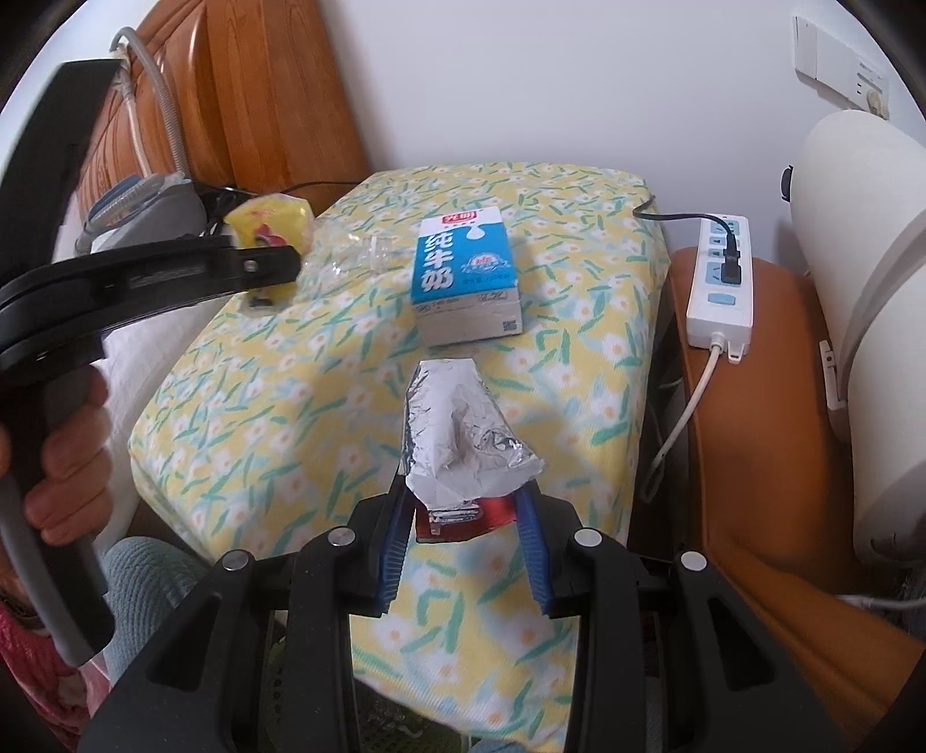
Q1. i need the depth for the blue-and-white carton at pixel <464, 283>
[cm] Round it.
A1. approximately 20 centimeters

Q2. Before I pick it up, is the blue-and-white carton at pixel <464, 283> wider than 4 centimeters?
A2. yes

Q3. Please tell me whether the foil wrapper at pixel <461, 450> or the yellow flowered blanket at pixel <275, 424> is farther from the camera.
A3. the yellow flowered blanket

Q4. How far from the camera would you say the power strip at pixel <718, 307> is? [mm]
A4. approximately 226 millimeters

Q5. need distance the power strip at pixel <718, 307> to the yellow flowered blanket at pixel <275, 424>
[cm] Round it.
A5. approximately 34 centimeters

